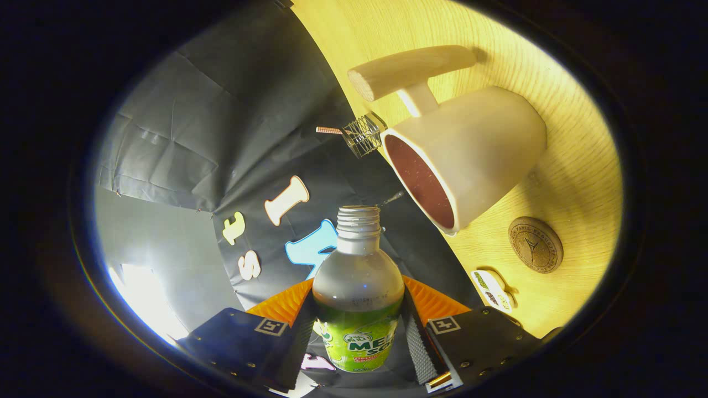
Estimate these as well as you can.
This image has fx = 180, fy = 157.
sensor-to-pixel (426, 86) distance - 0.067 m
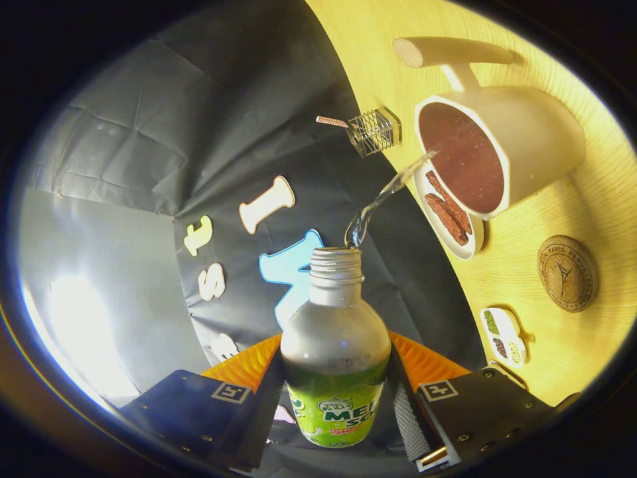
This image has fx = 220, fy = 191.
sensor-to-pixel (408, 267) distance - 0.579 m
